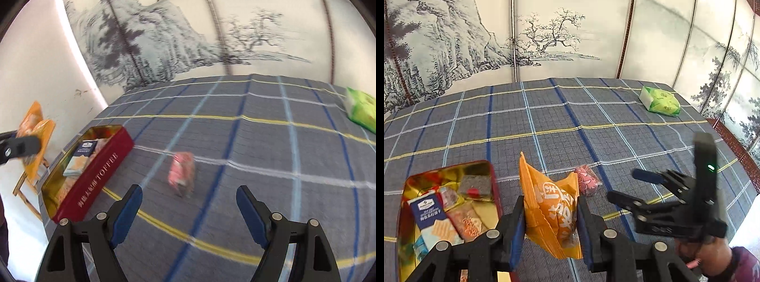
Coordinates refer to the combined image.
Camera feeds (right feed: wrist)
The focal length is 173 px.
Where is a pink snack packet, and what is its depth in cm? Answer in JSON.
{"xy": [588, 180], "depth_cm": 27.7}
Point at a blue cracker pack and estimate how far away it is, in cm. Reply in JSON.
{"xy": [427, 210], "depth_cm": 21.3}
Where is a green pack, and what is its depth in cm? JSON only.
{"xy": [661, 102], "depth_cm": 45.8}
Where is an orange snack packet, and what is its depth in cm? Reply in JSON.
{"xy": [550, 199], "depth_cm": 11.1}
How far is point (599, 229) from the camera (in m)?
0.08
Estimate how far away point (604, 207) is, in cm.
27.7
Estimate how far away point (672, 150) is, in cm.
37.6
